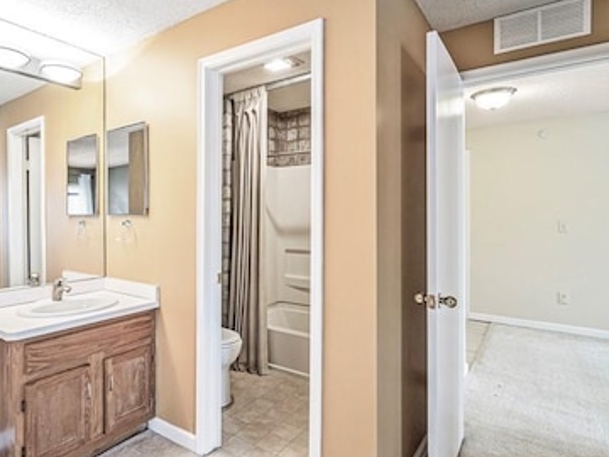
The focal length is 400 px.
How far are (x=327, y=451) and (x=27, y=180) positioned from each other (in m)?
2.28

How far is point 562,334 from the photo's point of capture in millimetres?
4985

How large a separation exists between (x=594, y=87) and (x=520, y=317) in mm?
2683

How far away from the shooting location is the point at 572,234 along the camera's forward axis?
503 cm

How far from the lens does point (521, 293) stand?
17.3 feet

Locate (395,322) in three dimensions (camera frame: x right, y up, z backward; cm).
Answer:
(37, -40, -184)

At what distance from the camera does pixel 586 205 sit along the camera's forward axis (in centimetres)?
495

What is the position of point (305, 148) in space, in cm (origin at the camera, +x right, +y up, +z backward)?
(-3, 82, -410)

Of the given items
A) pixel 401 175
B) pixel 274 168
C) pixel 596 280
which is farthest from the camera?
pixel 596 280

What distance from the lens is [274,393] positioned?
9.76ft

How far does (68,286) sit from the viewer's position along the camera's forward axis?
2336mm

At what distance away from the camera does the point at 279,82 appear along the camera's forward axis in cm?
321

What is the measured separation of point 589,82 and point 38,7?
4.19 metres

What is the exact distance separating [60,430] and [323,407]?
4.13 ft

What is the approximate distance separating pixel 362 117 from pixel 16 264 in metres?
2.15

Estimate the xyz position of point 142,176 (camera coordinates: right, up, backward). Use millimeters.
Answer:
(-1000, 317, -2337)

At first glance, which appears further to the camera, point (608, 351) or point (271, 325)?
point (608, 351)

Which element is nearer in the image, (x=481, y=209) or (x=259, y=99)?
(x=259, y=99)

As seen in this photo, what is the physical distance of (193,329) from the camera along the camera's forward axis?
2155 millimetres

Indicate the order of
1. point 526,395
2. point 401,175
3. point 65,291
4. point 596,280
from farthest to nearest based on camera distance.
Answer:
point 596,280 → point 526,395 → point 65,291 → point 401,175

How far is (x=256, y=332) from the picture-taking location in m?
3.36

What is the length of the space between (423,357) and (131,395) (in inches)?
65.0

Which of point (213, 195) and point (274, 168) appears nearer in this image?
point (213, 195)
